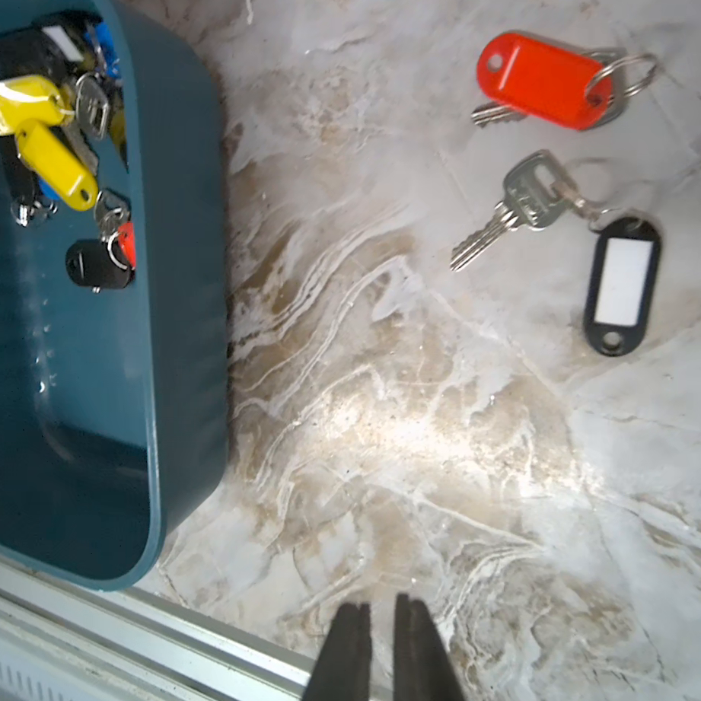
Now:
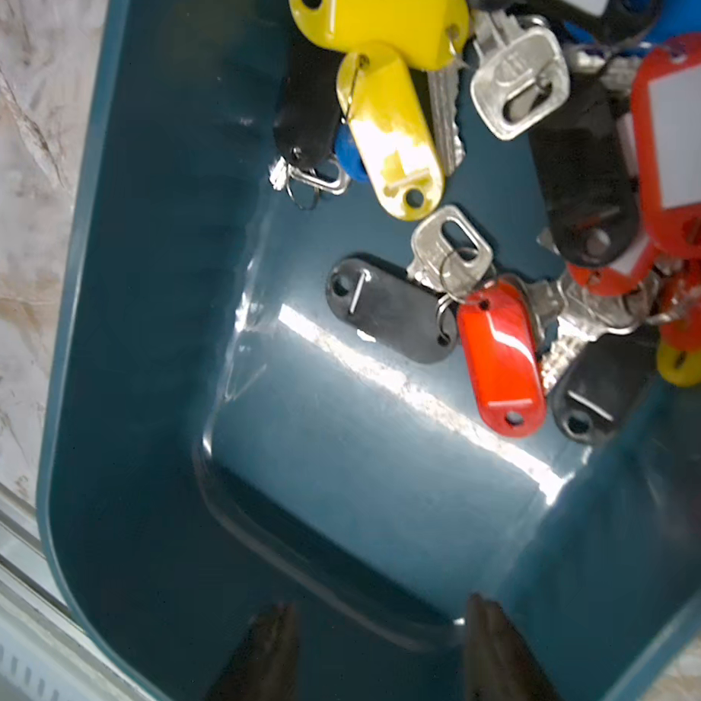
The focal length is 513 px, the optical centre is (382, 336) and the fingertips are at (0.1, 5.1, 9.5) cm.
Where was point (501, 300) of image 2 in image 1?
[127, 225]
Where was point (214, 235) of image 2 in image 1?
out of view
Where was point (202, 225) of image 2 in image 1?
out of view
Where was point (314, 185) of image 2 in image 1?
[43, 214]
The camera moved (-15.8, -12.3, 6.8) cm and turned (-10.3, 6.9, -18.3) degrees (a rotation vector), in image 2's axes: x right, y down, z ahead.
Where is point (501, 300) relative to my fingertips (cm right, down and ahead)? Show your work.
Match in image 1: (127, 225)
Lens distortion: small
With the camera's turn undone = (127, 225) rotated by (10.3, -6.9, 18.3) degrees = (95, 14)
Shift in x = 95 - 501 = -406 px
Pixels from centre = 95 - 382 = -287 px
Depth = (focal length · move right - pixels from centre · move ahead) / shift = (513 · (-15.8) - (-287) · 6.8) / (-406) = (-8105.4 - (-1951.6)) / (-406) = -6153.8 / (-406) = 15.2 cm
Right of the camera = (x - centre x) · depth / focal length = (501 - 382) · 15.2 / 513 = 3.5 cm
Down from the camera = (y - centre y) · depth / focal length = (300 - 336) · 15.2 / 513 = -1.1 cm
Offset = (right, down, depth) - fingertips = (3.5, -1.1, 15.2) - (0.1, 5.1, 9.5) = (3.4, -6.2, 5.7) cm
Is that point where the fingertips would close? no
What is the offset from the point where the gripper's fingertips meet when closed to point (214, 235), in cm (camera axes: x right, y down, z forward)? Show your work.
Match in image 1: out of view, so can't triangulate
Estimated depth ≈ 16.9 cm
Right of the camera ≈ -5.5 cm
Down from the camera ≈ -3.1 cm
Offset = (right, down, depth) - fingertips = (-5.5, -3.1, 16.9) - (0.1, 5.1, 9.5) = (-5.6, -8.2, 7.4) cm
Is that point where the fingertips would close? no
